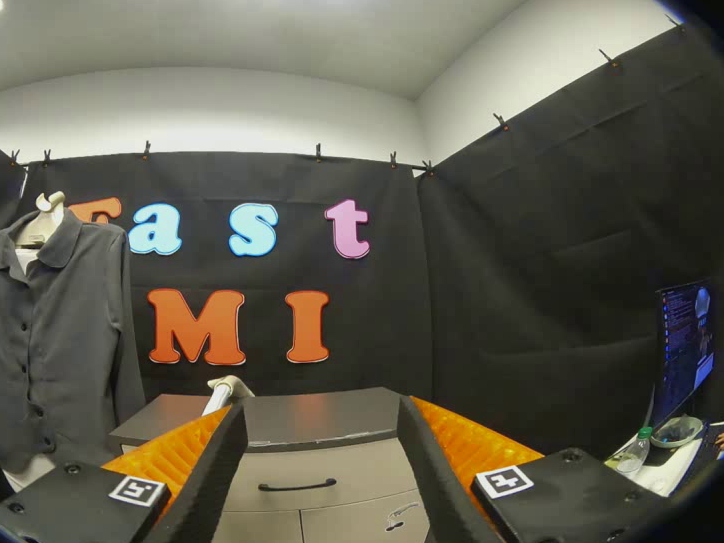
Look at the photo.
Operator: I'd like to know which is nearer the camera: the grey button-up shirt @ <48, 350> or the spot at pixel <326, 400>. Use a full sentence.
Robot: Looking at the grey button-up shirt @ <48, 350> and the spot at pixel <326, 400>, the camera sits closer to the grey button-up shirt @ <48, 350>.
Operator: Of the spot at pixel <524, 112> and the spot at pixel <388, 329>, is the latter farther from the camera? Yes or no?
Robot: yes
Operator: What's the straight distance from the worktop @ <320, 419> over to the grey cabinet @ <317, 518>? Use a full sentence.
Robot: The Euclidean distance from the worktop @ <320, 419> to the grey cabinet @ <317, 518> measures 22.5 centimetres.
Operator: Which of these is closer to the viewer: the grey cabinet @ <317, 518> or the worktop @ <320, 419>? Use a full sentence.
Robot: From the camera's viewpoint, the closer of the grey cabinet @ <317, 518> and the worktop @ <320, 419> is the grey cabinet.
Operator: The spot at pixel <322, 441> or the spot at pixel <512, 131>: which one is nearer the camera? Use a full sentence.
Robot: Depth-wise, of the spot at pixel <322, 441> and the spot at pixel <512, 131>, the nearer is the spot at pixel <322, 441>.
